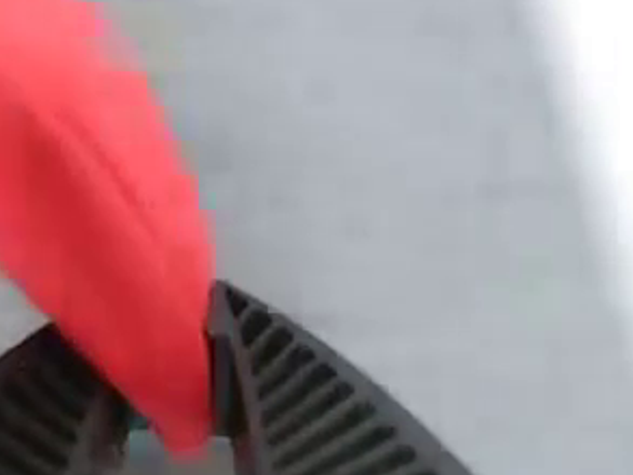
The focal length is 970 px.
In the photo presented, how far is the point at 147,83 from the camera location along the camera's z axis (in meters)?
0.333

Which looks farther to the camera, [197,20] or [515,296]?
[515,296]

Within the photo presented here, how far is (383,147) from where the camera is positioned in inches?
16.57

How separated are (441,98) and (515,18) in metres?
0.067

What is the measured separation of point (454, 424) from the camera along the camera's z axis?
475 mm

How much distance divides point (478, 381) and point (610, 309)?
0.288 ft

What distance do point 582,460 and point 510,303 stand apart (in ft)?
0.283

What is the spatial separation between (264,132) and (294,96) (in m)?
0.021

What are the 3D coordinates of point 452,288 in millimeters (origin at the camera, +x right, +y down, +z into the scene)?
(63, 23, 465)

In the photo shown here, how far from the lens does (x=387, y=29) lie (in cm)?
41.3

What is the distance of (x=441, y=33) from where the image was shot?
438 mm

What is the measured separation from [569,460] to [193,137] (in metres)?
0.274

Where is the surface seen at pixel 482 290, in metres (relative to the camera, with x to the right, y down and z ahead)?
(0.080, 0.025, 0.480)

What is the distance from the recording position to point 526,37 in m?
0.483

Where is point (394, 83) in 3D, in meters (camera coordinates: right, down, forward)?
(0.034, -0.067, 0.421)

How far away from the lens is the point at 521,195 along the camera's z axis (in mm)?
494

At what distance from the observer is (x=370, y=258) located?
42.4 cm

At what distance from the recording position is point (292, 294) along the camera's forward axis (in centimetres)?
39.4

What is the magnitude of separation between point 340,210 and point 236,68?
81 millimetres
